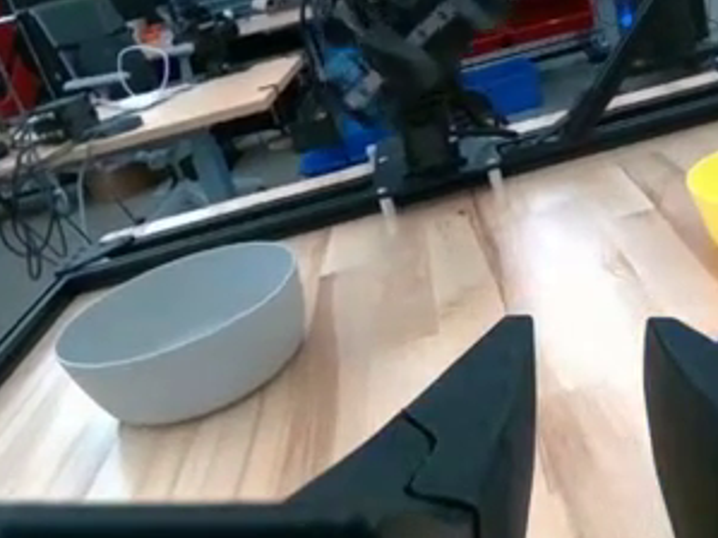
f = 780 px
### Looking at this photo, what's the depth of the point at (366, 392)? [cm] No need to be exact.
Approximately 48 centimeters.

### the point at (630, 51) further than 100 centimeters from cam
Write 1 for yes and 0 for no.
0

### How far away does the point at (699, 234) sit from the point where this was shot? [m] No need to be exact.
Approximately 0.53 meters.

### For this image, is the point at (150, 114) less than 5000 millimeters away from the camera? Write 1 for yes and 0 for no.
1

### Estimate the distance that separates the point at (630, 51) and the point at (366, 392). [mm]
Approximately 454 millimeters.

